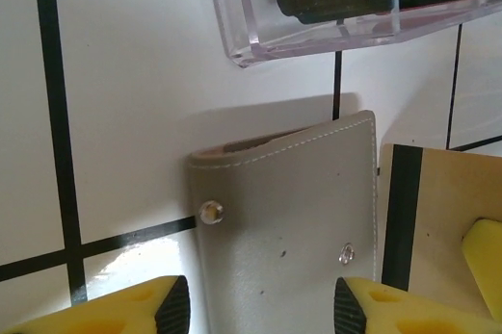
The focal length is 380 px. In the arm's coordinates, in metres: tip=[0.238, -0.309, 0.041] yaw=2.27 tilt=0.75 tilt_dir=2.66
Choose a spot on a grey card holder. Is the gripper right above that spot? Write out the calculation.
Grey card holder: at (287, 240)
Spot straight below the gripper: (203, 256)
Offset right in the picture ≈ 0.028 m
Offset up in the picture ≈ 0.000 m
Picture right, in the arm's axes = (cos(yaw), sin(yaw)) = (cos(2.27), sin(2.27)) = (-0.644, 0.765)
Picture up, in the arm's axes = (-sin(yaw), cos(yaw)) = (-0.765, -0.644)
Move = offset right × picture right + offset up × picture up = 0.028 × (-0.644, 0.765) + 0.000 × (-0.765, -0.644) = (-0.018, 0.021) m
New position = tip + move = (0.238, -0.309) + (-0.018, 0.021) = (0.220, -0.288) m
Distance to move = √((-0.018)² + 0.021²) = 0.028 m
Lined up (within 0.02 m)? 0.028 ≥ 0.02, so no
